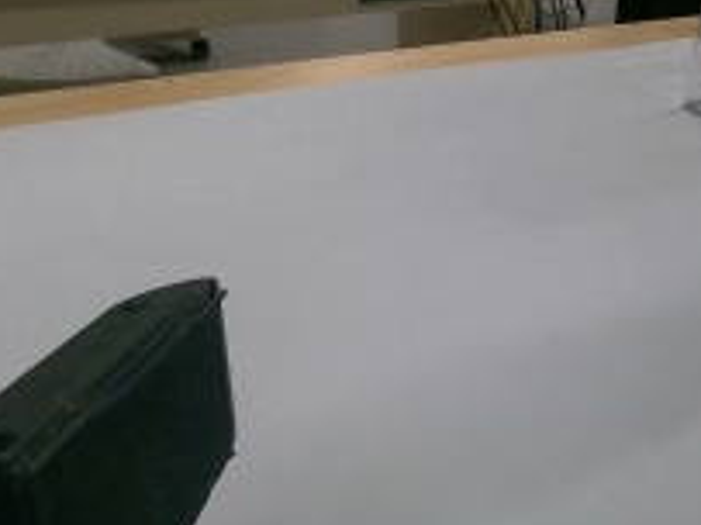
farther from camera: pixel (x=412, y=153) or pixel (x=350, y=481)?
pixel (x=412, y=153)
farther from camera: pixel (x=222, y=516) or pixel (x=685, y=195)?
pixel (x=685, y=195)
farther from camera: pixel (x=644, y=98) or pixel (x=167, y=81)?
pixel (x=167, y=81)
Estimate how far pixel (x=644, y=98) lies from pixel (x=167, y=81) in the physical scene. Answer in meters. Just the number.
0.297
So how far away from us is pixel (x=574, y=405) in this picture? Answer in meters. Just the number.
0.224
Roughly how far is pixel (x=350, y=481) from pixel (x=685, y=195) in the actual scene? Answer in meters. Just the number.
0.219
Based on this photo, what's the distance between pixel (x=222, y=516) and pixel (x=574, y=405)? Answer in meters. Just the number.
0.106
